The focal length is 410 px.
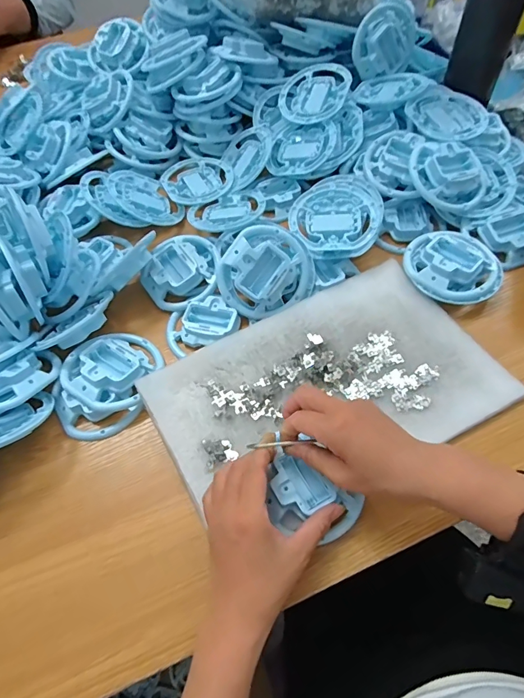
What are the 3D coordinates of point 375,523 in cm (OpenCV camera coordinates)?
(10.0, 15.4, 36.0)

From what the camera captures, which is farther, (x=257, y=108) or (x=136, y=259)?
(x=257, y=108)

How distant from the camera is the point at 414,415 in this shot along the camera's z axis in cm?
40.5

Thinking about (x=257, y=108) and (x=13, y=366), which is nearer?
(x=13, y=366)

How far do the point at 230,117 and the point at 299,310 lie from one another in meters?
0.359

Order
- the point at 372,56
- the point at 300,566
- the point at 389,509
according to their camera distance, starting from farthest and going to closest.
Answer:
1. the point at 372,56
2. the point at 389,509
3. the point at 300,566

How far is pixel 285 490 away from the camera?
35.7 centimetres

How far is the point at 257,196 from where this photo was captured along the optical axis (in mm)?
570

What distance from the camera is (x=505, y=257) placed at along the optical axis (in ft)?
1.662

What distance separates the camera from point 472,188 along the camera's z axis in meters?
0.510

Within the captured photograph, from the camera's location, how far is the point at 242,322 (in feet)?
1.586

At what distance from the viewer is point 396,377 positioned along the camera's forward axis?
0.425m

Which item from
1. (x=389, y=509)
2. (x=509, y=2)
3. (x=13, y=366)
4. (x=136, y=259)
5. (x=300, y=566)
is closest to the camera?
(x=300, y=566)

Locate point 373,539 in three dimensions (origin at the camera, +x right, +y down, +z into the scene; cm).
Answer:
(9.7, 16.6, 35.5)

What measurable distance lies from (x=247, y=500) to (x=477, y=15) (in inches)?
26.13

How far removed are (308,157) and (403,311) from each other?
10.56 inches

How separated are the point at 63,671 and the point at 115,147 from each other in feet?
2.051

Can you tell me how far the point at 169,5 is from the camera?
1.993 ft

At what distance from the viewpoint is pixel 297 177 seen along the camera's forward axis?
0.578m

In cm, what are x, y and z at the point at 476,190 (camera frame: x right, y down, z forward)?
(27.2, -20.2, 51.8)

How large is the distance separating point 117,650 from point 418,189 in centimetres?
56.4

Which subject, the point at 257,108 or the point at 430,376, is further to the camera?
the point at 257,108

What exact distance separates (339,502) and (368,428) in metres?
0.088
